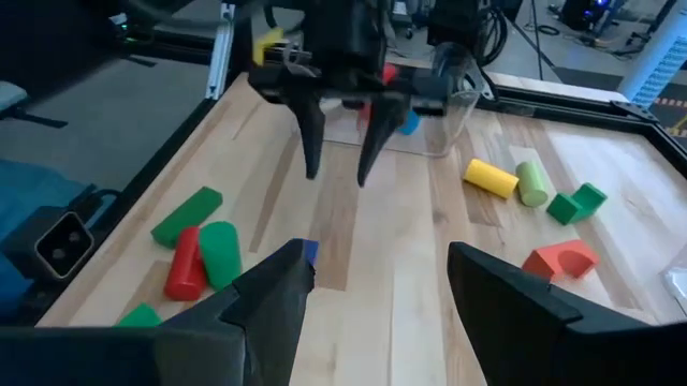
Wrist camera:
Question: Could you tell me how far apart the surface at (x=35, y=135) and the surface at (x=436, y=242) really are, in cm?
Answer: 207.8 cm

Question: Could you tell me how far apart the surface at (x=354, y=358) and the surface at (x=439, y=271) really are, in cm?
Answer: 12.3 cm

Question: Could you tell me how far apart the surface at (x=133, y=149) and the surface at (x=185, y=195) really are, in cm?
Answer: 155.8 cm

